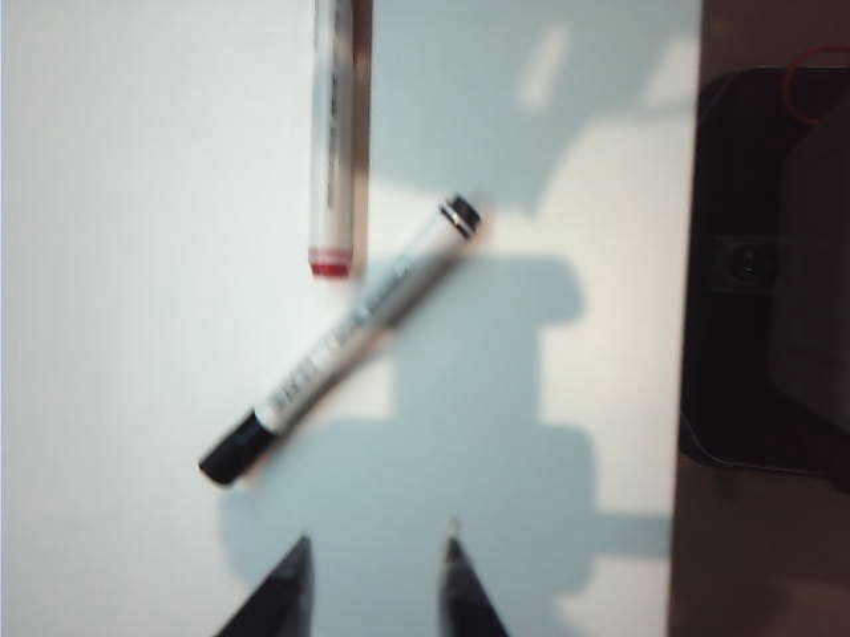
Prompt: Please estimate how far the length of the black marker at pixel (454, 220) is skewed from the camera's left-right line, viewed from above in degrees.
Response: Roughly 46 deg

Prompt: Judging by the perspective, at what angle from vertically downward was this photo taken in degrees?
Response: Roughly 12 deg

